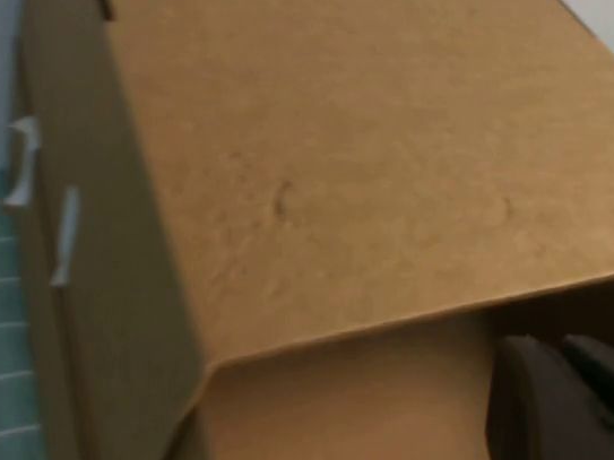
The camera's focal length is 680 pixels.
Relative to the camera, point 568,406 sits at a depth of 9 centimeters.
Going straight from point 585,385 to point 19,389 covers 36 centimeters.
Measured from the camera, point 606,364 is 10 centimeters away.
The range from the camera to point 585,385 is 10 centimeters.
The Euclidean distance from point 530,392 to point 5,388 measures 36 centimeters.
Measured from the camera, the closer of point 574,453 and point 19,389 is point 574,453.
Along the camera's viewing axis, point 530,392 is 10 centimeters out.
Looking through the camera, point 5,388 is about 38 centimeters away.
